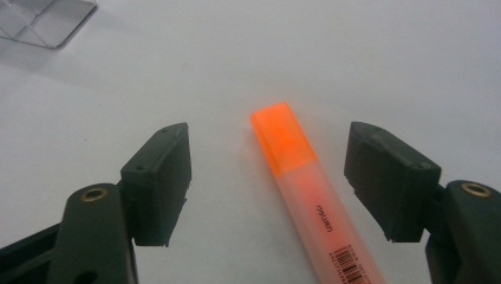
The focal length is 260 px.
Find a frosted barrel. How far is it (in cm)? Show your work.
Pixel: (327, 219)
Edge pixels: (303, 243), (349, 218)
Span in pixels = √((349 - 303)² + (243 - 218)²) = 52 px
Physical span ≈ 2.4 cm
Depth = focal length × physical span / span in pixels = 260 × 2.4 / 52 = 12.0 cm
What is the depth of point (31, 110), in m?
0.172
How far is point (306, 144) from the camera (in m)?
0.134
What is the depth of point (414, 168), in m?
0.068
